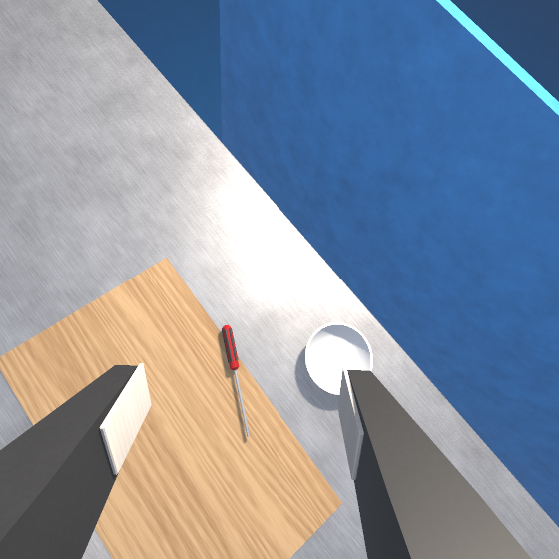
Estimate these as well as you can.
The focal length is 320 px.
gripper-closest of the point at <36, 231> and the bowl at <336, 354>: The bowl
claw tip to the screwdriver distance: 29.3cm
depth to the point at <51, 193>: 40.7cm
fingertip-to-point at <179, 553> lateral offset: Left 9.3cm
